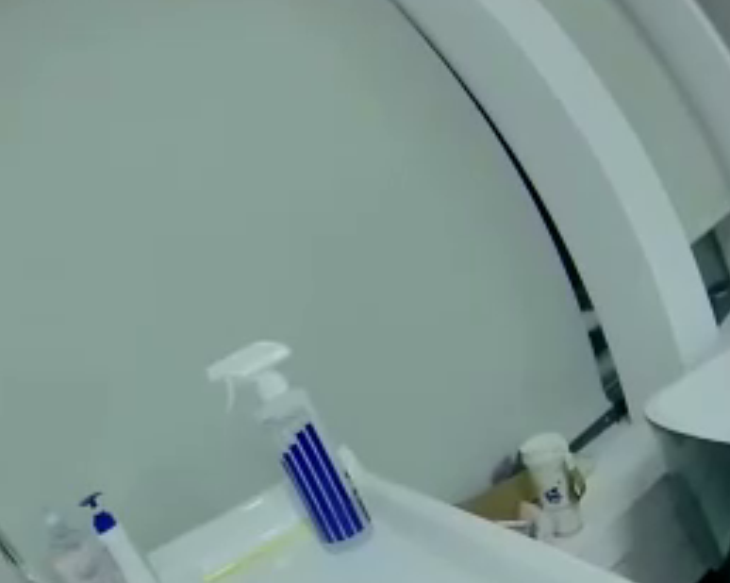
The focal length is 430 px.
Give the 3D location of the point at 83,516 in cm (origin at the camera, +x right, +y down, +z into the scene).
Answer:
(-36.0, 28.8, 43.2)

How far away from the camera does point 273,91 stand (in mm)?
1012

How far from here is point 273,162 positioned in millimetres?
961

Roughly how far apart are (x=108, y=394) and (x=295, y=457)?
0.49m

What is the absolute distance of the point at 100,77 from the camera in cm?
88.0

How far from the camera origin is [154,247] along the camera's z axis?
2.683 ft

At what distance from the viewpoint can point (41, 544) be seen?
0.57 metres

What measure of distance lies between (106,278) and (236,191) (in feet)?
1.05

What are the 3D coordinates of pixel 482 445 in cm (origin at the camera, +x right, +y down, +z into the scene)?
(27.8, 31.9, 99.9)

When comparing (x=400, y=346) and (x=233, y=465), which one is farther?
(x=400, y=346)

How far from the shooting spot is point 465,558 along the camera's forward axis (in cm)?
32.6

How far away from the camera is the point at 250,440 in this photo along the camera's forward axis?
78.9cm

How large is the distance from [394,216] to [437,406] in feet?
1.34

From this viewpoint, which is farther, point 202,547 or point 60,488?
point 60,488

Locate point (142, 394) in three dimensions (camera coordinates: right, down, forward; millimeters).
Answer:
(-408, 178, 733)

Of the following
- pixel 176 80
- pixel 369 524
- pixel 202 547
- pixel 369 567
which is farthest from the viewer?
pixel 176 80

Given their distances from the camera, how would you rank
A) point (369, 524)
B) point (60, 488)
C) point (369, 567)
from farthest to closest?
point (60, 488) > point (369, 524) > point (369, 567)

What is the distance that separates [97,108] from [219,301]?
512mm

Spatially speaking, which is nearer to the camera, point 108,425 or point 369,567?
point 369,567

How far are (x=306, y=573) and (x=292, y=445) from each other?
0.481 feet

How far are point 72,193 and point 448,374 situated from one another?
0.88 m

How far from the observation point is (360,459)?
87.8 centimetres

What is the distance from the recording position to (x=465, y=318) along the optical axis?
104.9cm
